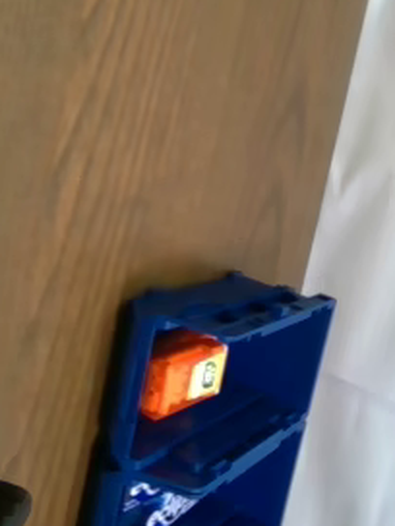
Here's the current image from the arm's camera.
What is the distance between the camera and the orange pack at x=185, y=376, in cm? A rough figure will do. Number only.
41
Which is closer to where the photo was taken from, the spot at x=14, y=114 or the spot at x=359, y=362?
spot at x=14, y=114
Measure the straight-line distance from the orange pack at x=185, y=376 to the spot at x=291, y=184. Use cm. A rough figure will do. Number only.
22
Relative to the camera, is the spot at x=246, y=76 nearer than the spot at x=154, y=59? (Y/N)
N
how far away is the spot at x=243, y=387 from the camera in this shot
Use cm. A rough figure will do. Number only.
51
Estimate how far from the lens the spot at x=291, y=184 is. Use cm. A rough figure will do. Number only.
55
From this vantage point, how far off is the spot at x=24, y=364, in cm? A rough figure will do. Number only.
36
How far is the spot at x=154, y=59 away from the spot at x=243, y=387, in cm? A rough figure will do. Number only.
27
